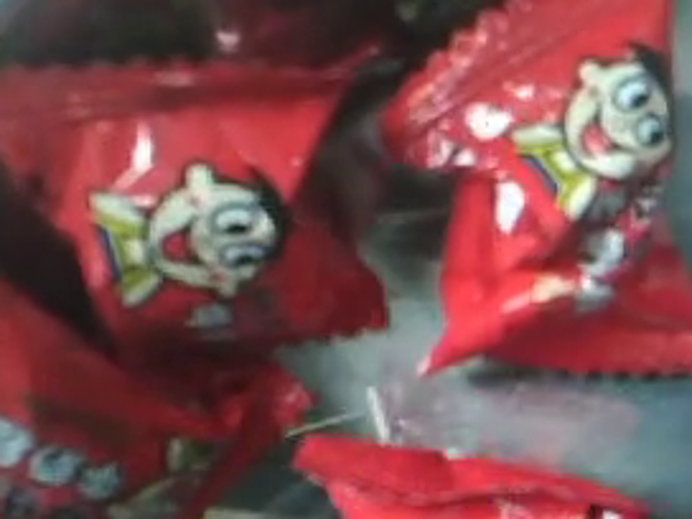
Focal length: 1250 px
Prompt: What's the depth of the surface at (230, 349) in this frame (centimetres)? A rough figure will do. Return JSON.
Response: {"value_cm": 12}

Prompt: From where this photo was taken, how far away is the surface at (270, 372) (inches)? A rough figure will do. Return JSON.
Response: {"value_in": 5}

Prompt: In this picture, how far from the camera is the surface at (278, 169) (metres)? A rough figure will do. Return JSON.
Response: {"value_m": 0.10}

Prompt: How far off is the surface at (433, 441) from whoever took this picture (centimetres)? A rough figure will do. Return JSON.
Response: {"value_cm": 12}

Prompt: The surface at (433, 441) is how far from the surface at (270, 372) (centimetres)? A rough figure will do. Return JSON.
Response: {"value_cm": 2}

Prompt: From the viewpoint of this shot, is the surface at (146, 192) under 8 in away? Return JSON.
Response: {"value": true}

